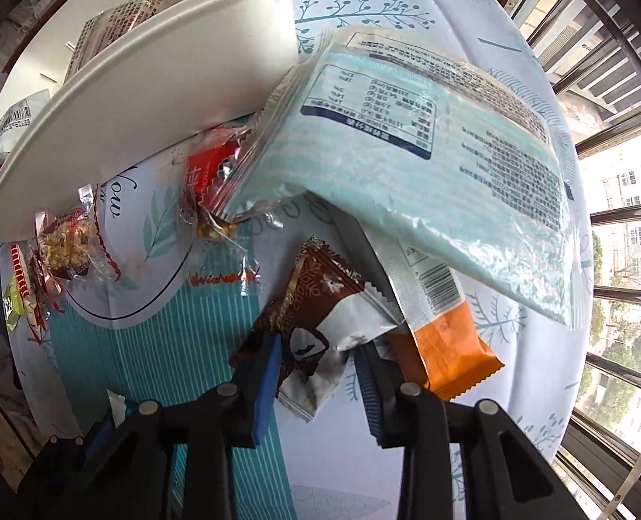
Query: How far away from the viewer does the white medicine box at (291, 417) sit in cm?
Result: I don't see any white medicine box in this image.
Query: Depth estimate for pixel (209, 486), please. I need it in cm.
Result: It's roughly 3.7 cm from the lens.
Query: Where in the image can you see a red pack?
Result: (207, 174)
Query: how far between pixel (222, 377) and pixel (267, 245)
I need it in cm.
Result: 7.4 cm or so.
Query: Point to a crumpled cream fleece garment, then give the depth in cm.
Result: There isn't a crumpled cream fleece garment in this view.
Query: What distance is the brown pack at (317, 318) from the camera at in cm?
Result: The brown pack at (317, 318) sits about 11.2 cm away.
